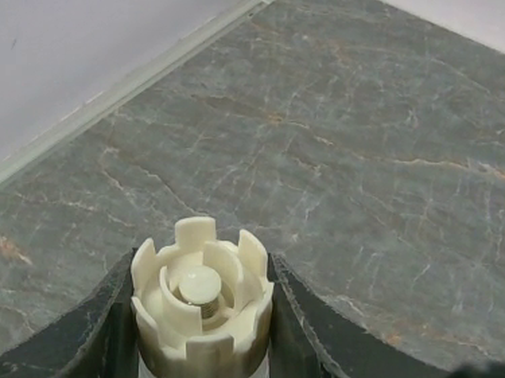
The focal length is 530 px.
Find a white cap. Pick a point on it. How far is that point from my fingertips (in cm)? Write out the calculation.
Where the fingertips would meet: at (206, 268), depth ≈ 14.9 cm
White cap: at (202, 301), depth ≈ 11.1 cm
Ahead = object depth - fingertip depth = 11.1 - 14.9 = -3.8 cm
Right of the fingertips ≈ 0.0 cm
Down from the fingertips ≈ 0.2 cm
Distance = √(ahead² + right² + down²) = √((-3.8)² + 0.0² + 0.2²) = 3.8 cm
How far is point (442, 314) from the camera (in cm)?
29.5
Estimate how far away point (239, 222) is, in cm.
34.4
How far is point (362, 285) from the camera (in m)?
0.31
